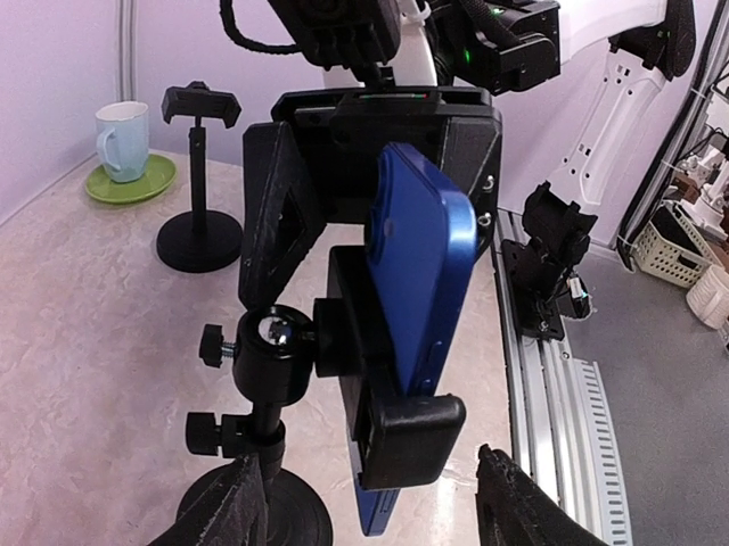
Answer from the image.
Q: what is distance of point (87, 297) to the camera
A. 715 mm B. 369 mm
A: B
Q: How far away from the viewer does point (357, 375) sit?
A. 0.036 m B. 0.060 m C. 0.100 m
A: C
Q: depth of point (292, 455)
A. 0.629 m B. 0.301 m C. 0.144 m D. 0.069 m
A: B
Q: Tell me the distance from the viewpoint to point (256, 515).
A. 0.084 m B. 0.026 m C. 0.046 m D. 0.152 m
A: A
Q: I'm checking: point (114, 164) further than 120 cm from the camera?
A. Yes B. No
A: B
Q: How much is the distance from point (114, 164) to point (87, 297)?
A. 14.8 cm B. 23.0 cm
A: B
